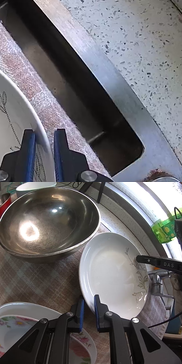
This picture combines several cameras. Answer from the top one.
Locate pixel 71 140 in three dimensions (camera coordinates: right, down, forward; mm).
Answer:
(-13, 34, 142)

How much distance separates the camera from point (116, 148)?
17.7cm

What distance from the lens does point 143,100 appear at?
0.18 metres

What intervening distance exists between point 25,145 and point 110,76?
0.337 feet

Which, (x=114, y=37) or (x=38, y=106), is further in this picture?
(x=114, y=37)

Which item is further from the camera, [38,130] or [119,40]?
[119,40]

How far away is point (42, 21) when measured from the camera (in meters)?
0.18

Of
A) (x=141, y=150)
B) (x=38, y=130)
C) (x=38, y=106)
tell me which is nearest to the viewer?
(x=38, y=130)

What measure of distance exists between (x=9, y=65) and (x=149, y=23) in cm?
13.4

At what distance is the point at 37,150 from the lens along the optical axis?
12.0 cm

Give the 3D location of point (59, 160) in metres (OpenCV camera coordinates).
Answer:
(-0.014, 0.032, 0.093)

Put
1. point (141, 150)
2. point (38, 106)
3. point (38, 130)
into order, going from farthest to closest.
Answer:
point (141, 150), point (38, 106), point (38, 130)

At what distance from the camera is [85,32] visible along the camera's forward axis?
18.4cm

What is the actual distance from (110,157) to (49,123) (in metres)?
0.07

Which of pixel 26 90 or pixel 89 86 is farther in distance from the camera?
pixel 89 86

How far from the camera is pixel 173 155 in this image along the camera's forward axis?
17.6 centimetres

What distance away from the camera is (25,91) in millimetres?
143

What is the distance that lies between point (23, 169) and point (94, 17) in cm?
15.2

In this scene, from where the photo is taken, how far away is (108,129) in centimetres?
17.8

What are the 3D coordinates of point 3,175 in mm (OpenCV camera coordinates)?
(-34, 35, 75)

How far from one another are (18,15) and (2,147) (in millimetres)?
126

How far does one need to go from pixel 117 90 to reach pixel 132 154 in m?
0.06

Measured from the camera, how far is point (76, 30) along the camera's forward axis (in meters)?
0.18
